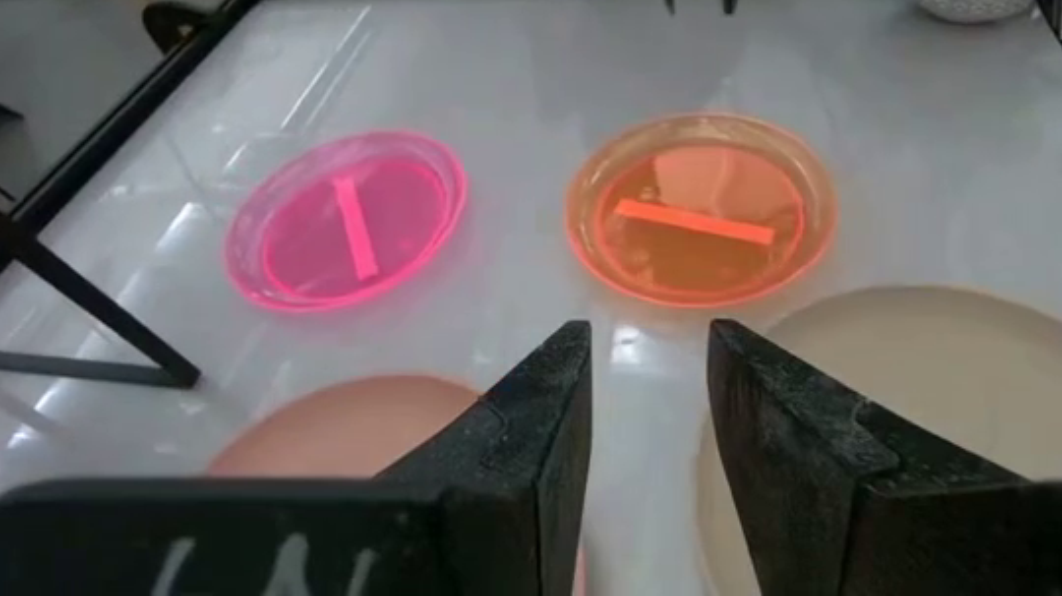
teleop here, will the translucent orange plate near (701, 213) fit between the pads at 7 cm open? No
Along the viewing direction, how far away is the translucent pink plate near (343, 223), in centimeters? 42.1 cm
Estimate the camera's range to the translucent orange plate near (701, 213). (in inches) 15.1 in
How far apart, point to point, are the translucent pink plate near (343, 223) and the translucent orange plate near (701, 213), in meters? 0.233 m
